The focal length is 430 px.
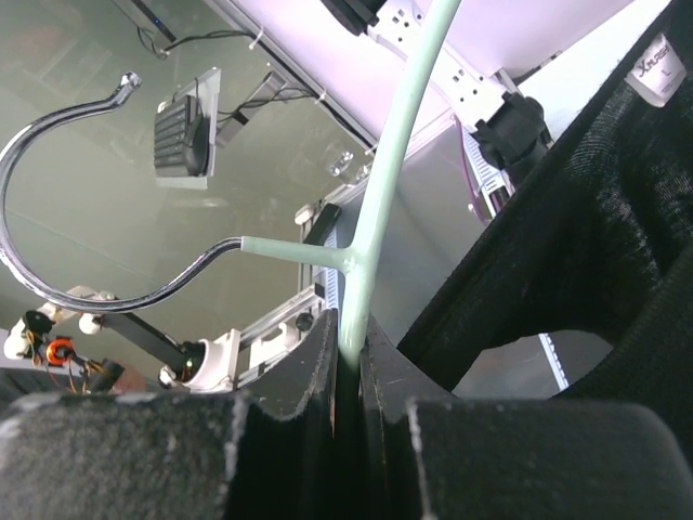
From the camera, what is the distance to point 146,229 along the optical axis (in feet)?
3.943

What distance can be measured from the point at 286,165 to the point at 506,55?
51.9 cm

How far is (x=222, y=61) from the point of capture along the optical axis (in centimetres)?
78.3

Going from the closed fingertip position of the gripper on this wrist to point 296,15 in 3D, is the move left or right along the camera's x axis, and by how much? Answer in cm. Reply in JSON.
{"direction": "left", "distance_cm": 9.6}

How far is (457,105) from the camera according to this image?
0.552 meters

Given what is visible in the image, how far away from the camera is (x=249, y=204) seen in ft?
3.595

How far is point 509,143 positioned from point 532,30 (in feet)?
1.259

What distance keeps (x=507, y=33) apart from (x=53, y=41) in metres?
0.895

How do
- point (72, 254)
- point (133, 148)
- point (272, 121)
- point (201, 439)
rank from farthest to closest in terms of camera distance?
point (72, 254) > point (133, 148) > point (272, 121) > point (201, 439)

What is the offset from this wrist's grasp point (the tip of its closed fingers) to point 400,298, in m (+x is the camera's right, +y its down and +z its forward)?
(0.085, 0.044, 0.580)

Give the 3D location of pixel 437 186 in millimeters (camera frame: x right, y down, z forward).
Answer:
(164, -144, 804)

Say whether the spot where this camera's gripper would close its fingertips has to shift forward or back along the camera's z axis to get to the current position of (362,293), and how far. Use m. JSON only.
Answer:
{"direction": "back", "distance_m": 0.044}

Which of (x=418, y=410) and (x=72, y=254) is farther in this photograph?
(x=72, y=254)

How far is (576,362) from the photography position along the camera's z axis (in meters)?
0.474

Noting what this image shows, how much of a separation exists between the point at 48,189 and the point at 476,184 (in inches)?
43.09

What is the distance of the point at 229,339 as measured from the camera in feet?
3.215

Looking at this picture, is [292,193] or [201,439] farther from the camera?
[292,193]

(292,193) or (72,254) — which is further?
(72,254)

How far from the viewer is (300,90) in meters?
0.821

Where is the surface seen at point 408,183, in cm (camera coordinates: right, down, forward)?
(11.9, -16.4, 87.7)

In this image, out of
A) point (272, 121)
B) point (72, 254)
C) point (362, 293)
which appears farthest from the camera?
point (72, 254)

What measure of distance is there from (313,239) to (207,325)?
0.711 m

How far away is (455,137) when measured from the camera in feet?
2.761

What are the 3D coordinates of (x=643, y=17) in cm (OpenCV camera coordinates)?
(45.5, -38.1, 65.2)

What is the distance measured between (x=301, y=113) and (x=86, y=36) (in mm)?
455

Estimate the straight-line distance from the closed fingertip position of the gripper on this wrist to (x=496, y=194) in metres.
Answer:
0.601

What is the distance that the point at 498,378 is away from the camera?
53.3 cm
